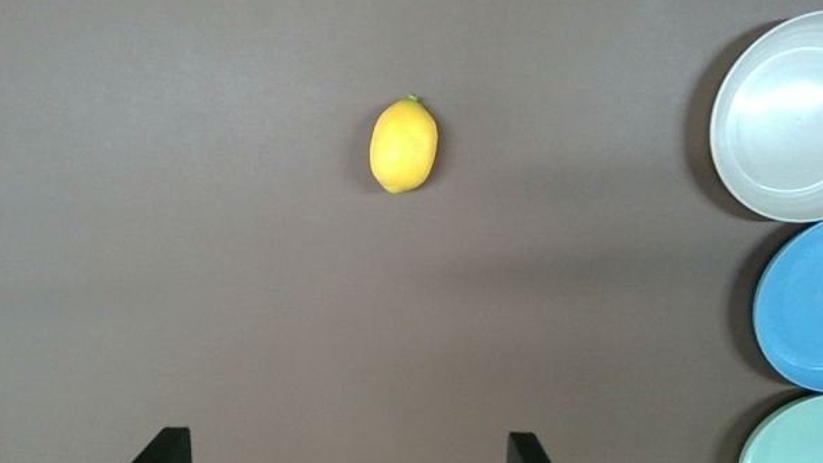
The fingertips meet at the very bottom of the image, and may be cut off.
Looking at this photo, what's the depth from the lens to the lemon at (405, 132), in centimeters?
49.2 cm
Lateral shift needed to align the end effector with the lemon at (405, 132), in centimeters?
right by 2.9 cm
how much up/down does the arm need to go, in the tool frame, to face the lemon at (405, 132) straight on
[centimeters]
up by 14.6 cm
